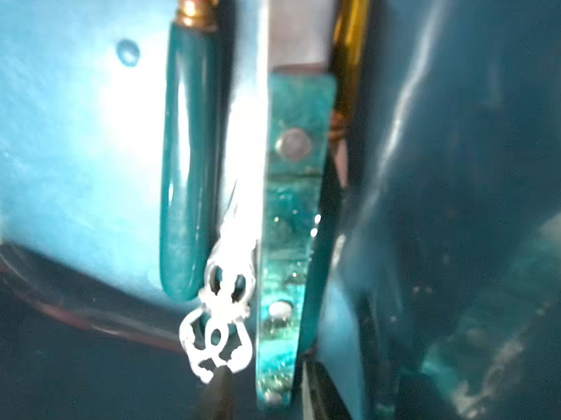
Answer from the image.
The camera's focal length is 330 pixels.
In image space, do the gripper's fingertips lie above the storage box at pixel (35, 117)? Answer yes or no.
No

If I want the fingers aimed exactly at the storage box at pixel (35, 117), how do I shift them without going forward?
6.5cm left and 6.7cm up

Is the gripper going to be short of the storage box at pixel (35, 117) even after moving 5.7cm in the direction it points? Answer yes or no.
No

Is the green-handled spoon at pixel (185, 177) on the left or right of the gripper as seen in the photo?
Left

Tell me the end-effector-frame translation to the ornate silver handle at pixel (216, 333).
1.8cm left, 0.2cm up and 1.6cm forward

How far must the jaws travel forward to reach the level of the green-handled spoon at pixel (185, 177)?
1.1cm

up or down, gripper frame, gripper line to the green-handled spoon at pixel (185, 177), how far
5.7cm up

